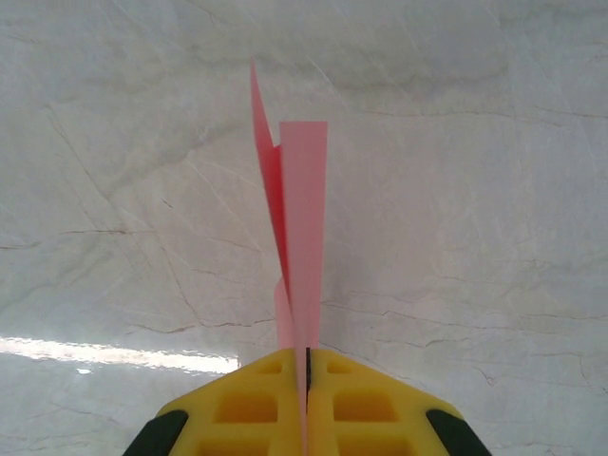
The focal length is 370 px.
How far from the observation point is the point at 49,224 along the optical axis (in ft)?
0.52

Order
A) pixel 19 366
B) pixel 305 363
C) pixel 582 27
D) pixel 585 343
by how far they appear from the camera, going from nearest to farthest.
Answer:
pixel 305 363 → pixel 19 366 → pixel 582 27 → pixel 585 343

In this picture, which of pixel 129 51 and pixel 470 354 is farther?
pixel 470 354

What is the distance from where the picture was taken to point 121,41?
150 millimetres

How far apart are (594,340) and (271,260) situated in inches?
8.66

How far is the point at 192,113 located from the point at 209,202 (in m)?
0.04

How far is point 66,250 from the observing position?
163 millimetres

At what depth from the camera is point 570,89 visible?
0.650 feet

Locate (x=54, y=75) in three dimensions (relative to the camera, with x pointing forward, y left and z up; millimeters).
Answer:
(148, 98, 62)

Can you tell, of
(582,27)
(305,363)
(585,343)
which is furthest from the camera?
(585,343)

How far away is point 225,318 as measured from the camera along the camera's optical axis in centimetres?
18.4

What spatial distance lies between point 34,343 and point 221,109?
13.5 centimetres

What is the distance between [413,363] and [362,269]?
6.8cm

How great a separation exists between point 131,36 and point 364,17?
0.10m

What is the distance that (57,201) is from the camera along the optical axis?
0.16m

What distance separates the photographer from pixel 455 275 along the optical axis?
0.21 meters

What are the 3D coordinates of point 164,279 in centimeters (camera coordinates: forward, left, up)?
(17.4, 6.3, -2.4)

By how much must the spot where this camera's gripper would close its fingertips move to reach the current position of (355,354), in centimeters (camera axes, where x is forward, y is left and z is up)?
(11.1, -2.9, -3.4)

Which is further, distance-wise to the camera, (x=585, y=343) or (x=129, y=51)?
(x=585, y=343)

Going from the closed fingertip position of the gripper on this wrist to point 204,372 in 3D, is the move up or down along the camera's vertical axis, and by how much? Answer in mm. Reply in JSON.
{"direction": "down", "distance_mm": 37}

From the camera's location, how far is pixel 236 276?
181 mm

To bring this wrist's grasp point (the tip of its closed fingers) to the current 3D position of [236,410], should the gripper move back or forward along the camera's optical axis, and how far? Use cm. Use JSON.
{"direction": "back", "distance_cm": 2.1}

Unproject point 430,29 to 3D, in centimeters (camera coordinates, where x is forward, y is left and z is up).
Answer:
(17.6, -6.2, 9.5)

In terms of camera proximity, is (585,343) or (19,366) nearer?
(19,366)

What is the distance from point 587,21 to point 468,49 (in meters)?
0.07

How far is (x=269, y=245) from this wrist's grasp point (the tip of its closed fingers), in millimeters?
94

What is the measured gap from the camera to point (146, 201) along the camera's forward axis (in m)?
0.17
